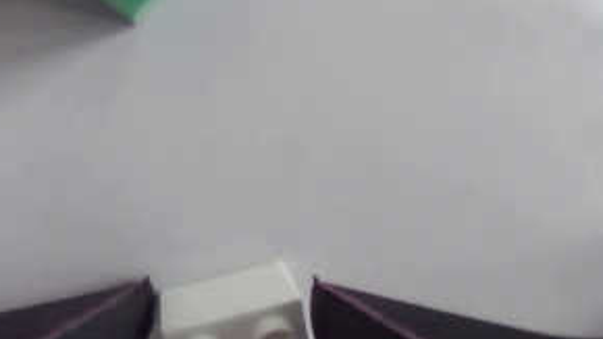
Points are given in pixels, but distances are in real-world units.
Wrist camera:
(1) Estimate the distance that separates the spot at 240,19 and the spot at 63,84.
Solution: 4.2 cm
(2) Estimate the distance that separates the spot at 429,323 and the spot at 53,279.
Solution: 8.7 cm
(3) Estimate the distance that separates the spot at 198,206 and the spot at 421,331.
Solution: 6.1 cm
